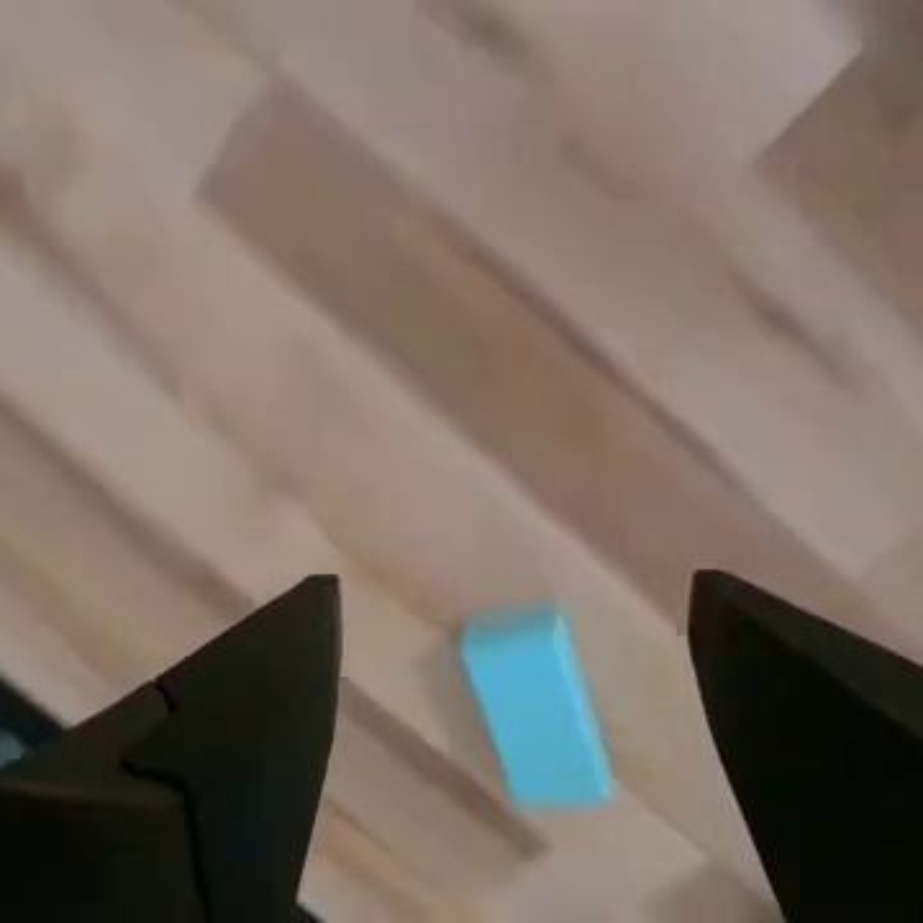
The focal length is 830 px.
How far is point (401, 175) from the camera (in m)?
0.21
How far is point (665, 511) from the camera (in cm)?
23.0
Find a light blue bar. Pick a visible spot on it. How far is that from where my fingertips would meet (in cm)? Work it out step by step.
Where the fingertips would meet: pixel (526, 605), depth ≈ 10.9 cm
Light blue bar: pixel (537, 706), depth ≈ 25.1 cm
Ahead = object depth - fingertip depth = 25.1 - 10.9 = 14.2 cm
Right of the fingertips ≈ 1.7 cm
Down from the fingertips ≈ 5.5 cm
Distance = √(ahead² + right² + down²) = √(14.2² + 1.7² + 5.5²) = 15.3 cm
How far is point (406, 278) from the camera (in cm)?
21.9
